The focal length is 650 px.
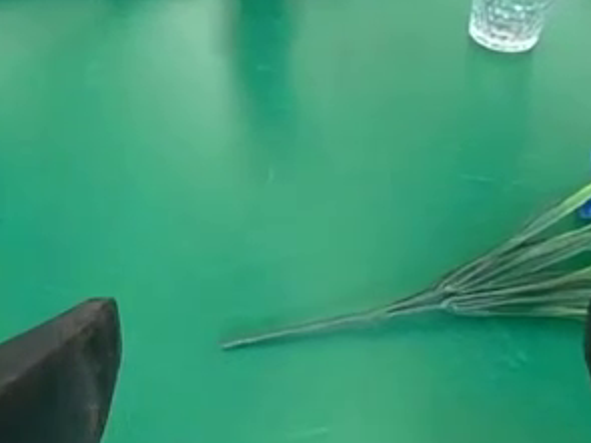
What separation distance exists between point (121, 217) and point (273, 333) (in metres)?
0.138

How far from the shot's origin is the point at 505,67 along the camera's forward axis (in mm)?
568

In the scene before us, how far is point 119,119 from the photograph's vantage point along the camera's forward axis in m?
0.507

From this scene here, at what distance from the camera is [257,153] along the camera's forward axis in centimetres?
47.8

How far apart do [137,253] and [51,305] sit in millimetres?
60

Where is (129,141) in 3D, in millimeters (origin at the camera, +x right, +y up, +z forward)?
(-124, 60, 487)

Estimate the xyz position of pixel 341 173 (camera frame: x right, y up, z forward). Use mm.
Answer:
(33, 34, 463)

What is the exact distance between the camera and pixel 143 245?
412mm

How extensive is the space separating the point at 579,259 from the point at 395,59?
10.38 inches

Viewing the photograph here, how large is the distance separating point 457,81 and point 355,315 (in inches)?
10.50

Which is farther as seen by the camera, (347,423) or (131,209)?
(131,209)

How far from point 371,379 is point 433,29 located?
0.389 metres

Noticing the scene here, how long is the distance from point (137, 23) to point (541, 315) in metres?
0.452

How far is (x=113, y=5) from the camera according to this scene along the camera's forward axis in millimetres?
641

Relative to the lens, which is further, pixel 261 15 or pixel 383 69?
pixel 261 15

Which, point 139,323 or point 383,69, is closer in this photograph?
point 139,323

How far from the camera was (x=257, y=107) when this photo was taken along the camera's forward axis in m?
0.520

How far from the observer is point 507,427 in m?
0.325

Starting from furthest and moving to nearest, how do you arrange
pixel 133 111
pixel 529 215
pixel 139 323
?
pixel 133 111 > pixel 529 215 > pixel 139 323

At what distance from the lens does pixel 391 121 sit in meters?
0.509

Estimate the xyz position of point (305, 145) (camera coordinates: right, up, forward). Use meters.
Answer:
(0.008, 0.057, 0.487)

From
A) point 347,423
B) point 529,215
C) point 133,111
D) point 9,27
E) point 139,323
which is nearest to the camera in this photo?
point 347,423

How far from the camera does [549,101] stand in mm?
532
